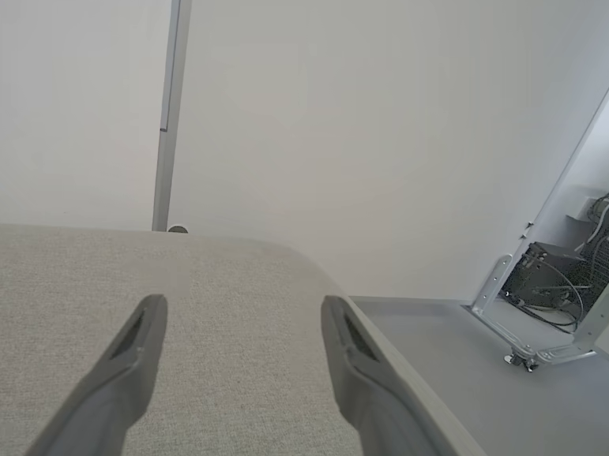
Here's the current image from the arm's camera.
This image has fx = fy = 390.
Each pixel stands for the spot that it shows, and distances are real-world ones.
<question>How much is the distance from the spot at (338, 233) to the spot at (414, 65)? No need to be exact. Write numbers in words.</question>
<answer>thirty-five centimetres</answer>
<question>Judging from the image, how far is the spot at (295, 58) from the spot at (588, 83)? No need to be exact. Write numbers in words.</question>
<answer>sixty-five centimetres</answer>
<question>Tell me which of the spot at (414, 65) and the spot at (578, 190) is more distant from the lens.</question>
<answer>the spot at (578, 190)</answer>
